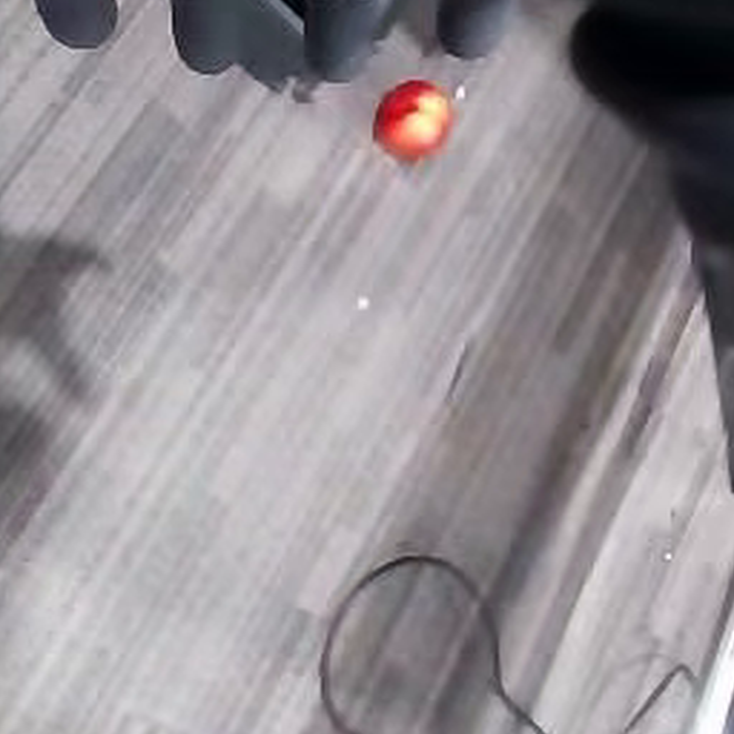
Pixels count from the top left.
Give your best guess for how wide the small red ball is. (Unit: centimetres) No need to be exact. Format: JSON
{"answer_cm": 6}
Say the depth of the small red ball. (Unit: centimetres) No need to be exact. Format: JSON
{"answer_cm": 69}
